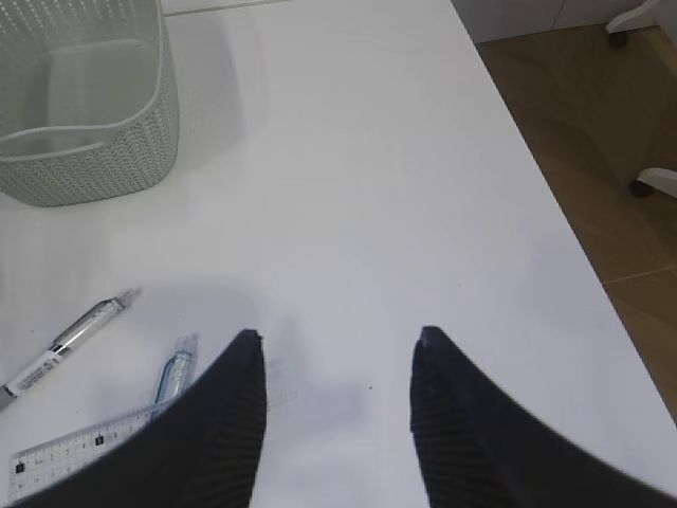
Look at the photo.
Query: how far are the fingertips from the grey pen at pixel (107, 309)?
a. 11.3 in
b. 7.6 in
c. 5.1 in
Result: a
Query: Could you work out how far sideways the hand needs to shift to line up with the basket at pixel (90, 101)?
a. 8.2 in left
b. 8.2 in right
Result: a
Query: How far does the hand have to reach forward to get level with the basket?
a. 26.5 in
b. 14.7 in
Result: b
